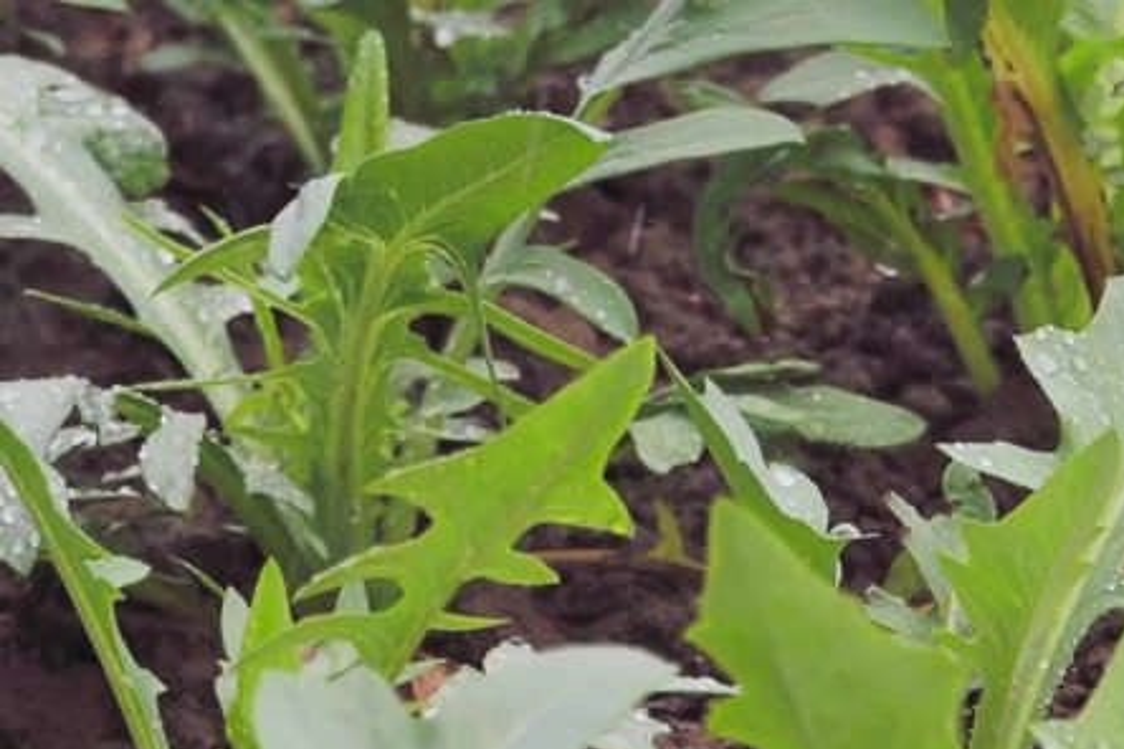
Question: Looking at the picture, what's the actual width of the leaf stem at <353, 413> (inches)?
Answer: 0.5 inches

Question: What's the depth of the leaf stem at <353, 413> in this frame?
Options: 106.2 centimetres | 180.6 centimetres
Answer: 106.2 centimetres

